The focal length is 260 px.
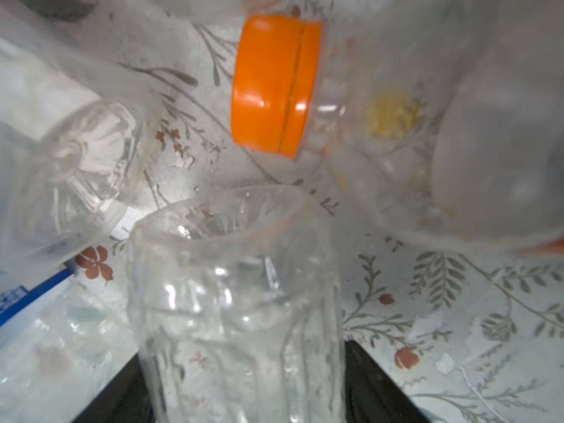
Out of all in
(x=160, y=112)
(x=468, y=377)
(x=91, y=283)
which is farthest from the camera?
(x=468, y=377)

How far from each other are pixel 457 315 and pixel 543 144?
7.2 centimetres

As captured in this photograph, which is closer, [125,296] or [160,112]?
[160,112]

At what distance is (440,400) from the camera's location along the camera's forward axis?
140 mm

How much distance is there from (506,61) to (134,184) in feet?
0.469

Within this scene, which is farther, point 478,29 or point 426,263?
point 426,263

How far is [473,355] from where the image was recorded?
0.133 meters

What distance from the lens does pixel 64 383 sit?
129mm

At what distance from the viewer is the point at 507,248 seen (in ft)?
0.388

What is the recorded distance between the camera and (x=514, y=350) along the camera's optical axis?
0.133 metres

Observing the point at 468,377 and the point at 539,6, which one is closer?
the point at 539,6

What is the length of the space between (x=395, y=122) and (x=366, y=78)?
0.062 feet

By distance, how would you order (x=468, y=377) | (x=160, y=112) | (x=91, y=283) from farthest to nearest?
(x=468, y=377), (x=91, y=283), (x=160, y=112)

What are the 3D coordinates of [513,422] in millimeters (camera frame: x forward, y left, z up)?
(146, -115, -99)

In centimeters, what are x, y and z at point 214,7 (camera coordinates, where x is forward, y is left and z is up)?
(8.7, 2.4, 6.7)

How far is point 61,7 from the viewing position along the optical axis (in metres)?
0.083

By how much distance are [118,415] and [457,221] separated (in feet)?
0.429

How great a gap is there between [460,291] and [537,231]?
0.036 meters

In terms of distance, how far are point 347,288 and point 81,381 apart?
14.8 cm

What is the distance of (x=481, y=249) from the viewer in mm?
118

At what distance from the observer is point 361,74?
9.6 centimetres

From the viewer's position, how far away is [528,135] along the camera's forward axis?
106 millimetres

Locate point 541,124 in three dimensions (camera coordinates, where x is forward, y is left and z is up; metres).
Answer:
(0.105, -0.094, 0.030)
